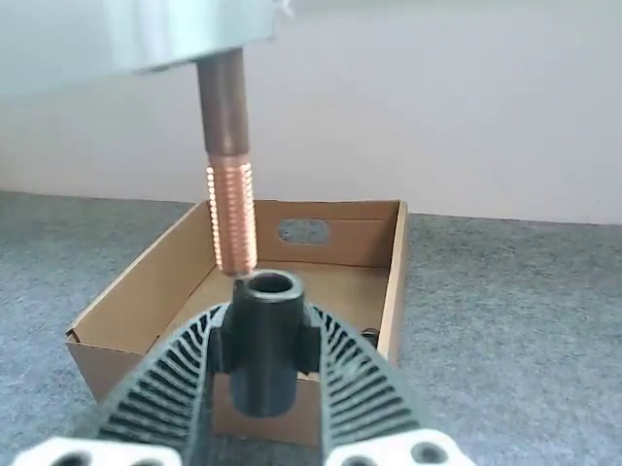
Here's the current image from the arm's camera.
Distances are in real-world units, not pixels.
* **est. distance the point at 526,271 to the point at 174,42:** 368 millimeters.
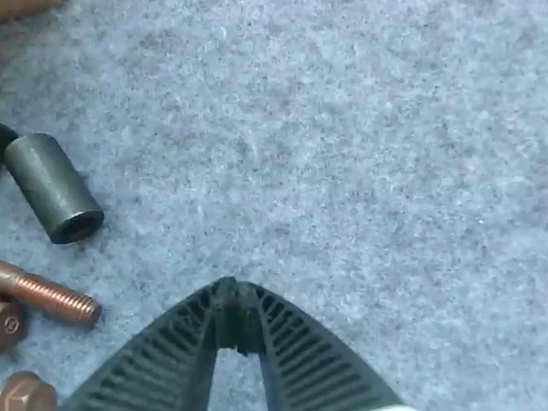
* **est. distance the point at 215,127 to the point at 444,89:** 81 millimeters.
